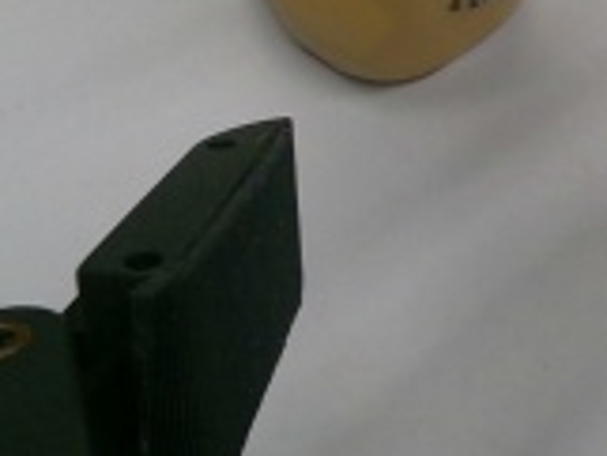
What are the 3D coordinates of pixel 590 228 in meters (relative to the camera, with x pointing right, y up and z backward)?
(0.076, 0.000, -0.209)

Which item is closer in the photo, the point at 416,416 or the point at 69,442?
the point at 69,442

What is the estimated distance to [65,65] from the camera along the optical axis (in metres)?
0.228

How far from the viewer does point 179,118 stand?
22.2 cm

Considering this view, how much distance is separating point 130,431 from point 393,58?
15.1 cm

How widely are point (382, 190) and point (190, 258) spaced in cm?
13.8

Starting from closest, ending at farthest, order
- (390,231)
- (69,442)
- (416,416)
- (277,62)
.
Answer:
(69,442), (416,416), (390,231), (277,62)

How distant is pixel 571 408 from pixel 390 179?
74mm

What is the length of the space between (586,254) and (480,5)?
0.234 feet

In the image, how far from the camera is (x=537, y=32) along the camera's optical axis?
0.240 metres

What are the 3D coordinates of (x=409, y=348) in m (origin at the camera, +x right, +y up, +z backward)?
(0.025, -0.028, -0.193)

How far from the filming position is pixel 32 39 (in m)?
0.232

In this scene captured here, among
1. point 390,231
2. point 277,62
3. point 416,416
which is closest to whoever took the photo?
point 416,416

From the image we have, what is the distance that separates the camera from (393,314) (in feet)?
0.645

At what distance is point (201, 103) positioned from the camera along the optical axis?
0.224 metres

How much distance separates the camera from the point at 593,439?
0.600 feet

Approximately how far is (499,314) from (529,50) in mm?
87

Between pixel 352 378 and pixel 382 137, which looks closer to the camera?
pixel 352 378

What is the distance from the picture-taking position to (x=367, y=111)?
0.224 meters

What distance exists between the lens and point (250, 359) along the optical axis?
0.092 metres

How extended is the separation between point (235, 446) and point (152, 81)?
15.4 centimetres

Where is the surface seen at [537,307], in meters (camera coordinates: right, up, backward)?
(0.058, -0.020, -0.198)

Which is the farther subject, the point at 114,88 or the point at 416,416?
the point at 114,88
